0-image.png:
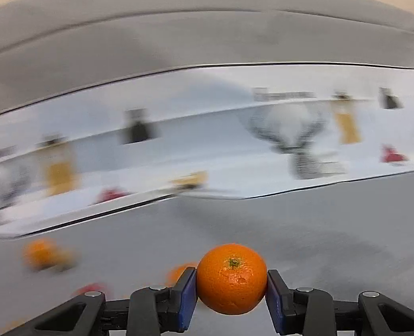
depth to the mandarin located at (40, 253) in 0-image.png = 12.8 in.
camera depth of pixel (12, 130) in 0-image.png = 18.5 in.
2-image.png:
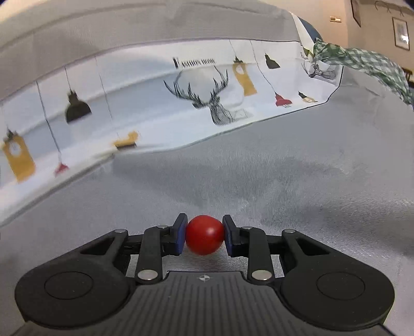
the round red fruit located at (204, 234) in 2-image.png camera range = 4.6 in.
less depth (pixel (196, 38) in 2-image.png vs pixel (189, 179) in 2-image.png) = Pixel (189, 179) in 2-image.png.
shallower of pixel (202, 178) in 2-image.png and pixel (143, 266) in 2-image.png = Pixel (143, 266) in 2-image.png.
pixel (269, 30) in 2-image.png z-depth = 21.5 in.
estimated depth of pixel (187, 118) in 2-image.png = 16.2 in.
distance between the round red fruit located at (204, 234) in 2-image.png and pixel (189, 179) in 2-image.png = 5.0 in.
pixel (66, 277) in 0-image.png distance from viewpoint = 12.4 in.
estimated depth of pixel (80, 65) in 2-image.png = 11.1 in.
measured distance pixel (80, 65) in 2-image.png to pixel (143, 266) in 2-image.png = 15.9 in.
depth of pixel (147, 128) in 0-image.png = 20.8 in.
